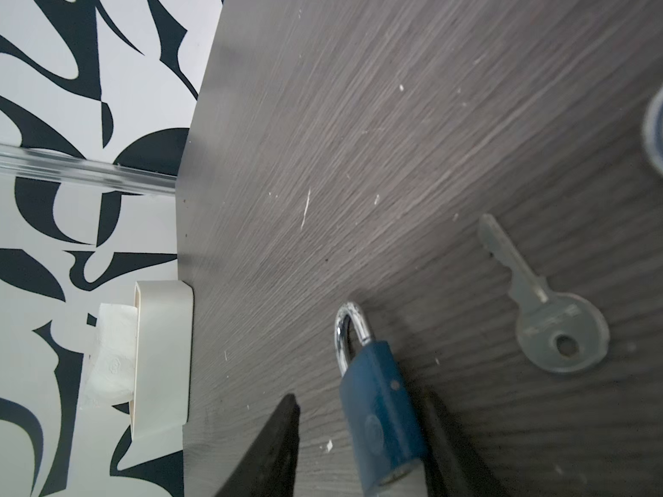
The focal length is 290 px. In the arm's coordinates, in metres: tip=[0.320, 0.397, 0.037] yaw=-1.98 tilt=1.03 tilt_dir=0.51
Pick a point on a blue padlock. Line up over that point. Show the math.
Blue padlock: pixel (378, 408)
Where the gripper would land: (363, 406)
Offset right in the image: about 0.006 m
Offset up in the image: about 0.001 m
Image right, in the arm's axes = (cos(yaw), sin(yaw)) = (cos(-1.98), sin(-1.98)) = (-0.398, -0.917)
Image up, in the arm's axes = (-sin(yaw), cos(yaw)) = (0.917, -0.398)
Move = offset right * image right + offset up * image up = 0.006 * (-0.398, -0.917) + 0.001 * (0.917, -0.398) = (-0.001, -0.006) m
Goal = tip + move = (0.320, 0.397) + (-0.001, -0.006) = (0.319, 0.391) m
Length of the move = sqrt((-0.001)^2 + (-0.006)^2) = 0.006 m
Lined up before the move (within 0.02 m)? 0.006 < 0.02, so yes
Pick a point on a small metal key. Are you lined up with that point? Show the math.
Small metal key: pixel (563, 335)
Where the gripper would land: (363, 406)
Offset right in the image: about 0.052 m
Offset up in the image: about 0.028 m
Image right, in the arm's axes = (cos(yaw), sin(yaw)) = (cos(-1.98), sin(-1.98)) = (-0.398, -0.917)
Image up, in the arm's axes = (-sin(yaw), cos(yaw)) = (0.917, -0.398)
Move = offset right * image right + offset up * image up = 0.052 * (-0.398, -0.917) + 0.028 * (0.917, -0.398) = (0.005, -0.059) m
Goal = tip + move = (0.320, 0.397) + (0.005, -0.059) = (0.325, 0.338) m
Length of the move = sqrt(0.005^2 + (-0.059)^2) = 0.059 m
Lined up (within 0.02 m)? 0.059 >= 0.02, so no
